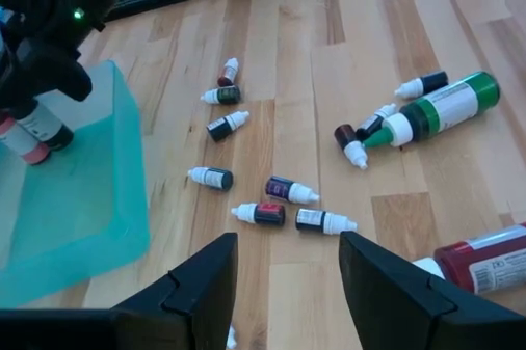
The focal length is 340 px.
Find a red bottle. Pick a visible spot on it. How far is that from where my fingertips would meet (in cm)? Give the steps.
Where the fingertips would meet: at (291, 249), depth: about 11.0 cm
Red bottle: at (503, 259), depth: about 20.8 cm
Ahead = object depth - fingertip depth = 20.8 - 11.0 = 9.8 cm
Right of the fingertips: about 14.2 cm
Down from the fingertips: about 2.4 cm
Straight-line distance = sqrt(ahead^2 + right^2 + down^2) = sqrt(9.8^2 + 14.2^2 + 2.4^2) = 17.4 cm
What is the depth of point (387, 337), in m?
0.075
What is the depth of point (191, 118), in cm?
41.1
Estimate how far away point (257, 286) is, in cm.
27.3
